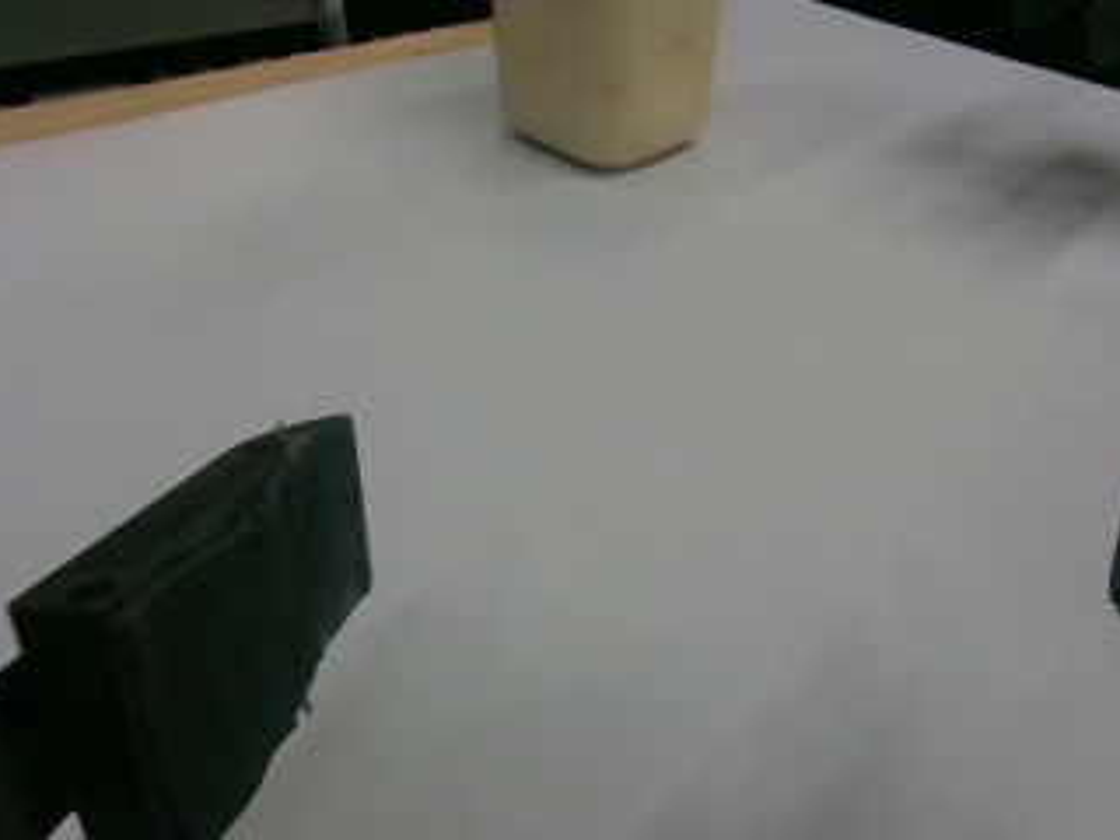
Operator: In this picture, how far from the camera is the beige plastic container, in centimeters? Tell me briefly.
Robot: Roughly 31.7 centimetres from the viewpoint.
